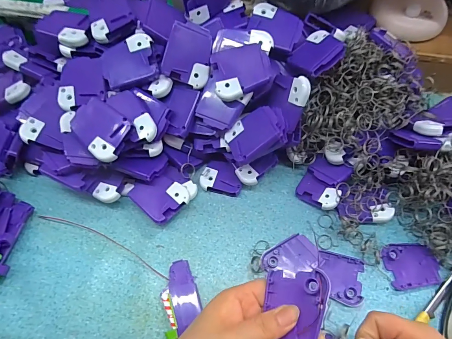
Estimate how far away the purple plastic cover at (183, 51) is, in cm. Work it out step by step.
Opposite edges: (199, 25), (181, 83)
Physical size ≈ 6.7 cm
Size in the image = sqrt((199 - 181)^2 + (83 - 25)^2) = 61 px
Focal length ≈ 310 px
Distance from the camera = focal length * physical size / size in the image = 310 * 6.7 / 61 = 34.0 cm
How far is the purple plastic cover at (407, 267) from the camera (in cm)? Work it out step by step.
Opposite edges: (383, 265), (440, 266)
Physical size ≈ 6.4 cm
Size in the image = sqrt((440 - 383)^2 + (266 - 265)^2) = 57 px
Distance from the camera = focal length * physical size / size in the image = 310 * 6.4 / 57 = 34.8 cm
